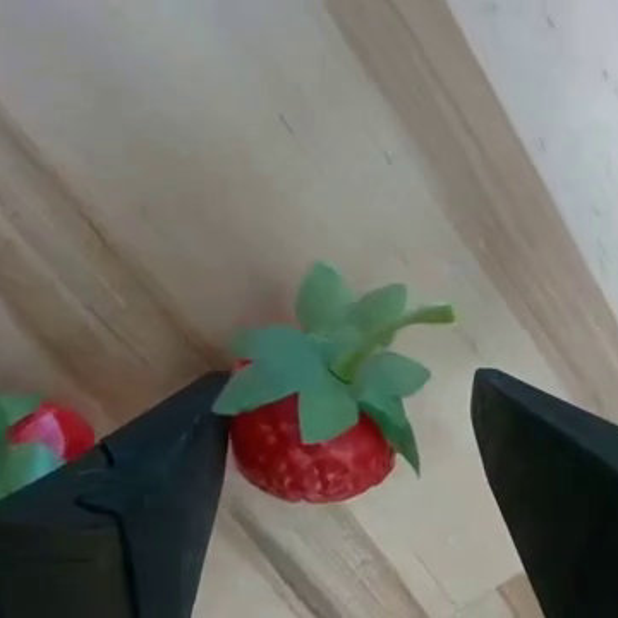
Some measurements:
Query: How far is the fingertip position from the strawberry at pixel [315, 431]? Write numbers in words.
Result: fourteen millimetres
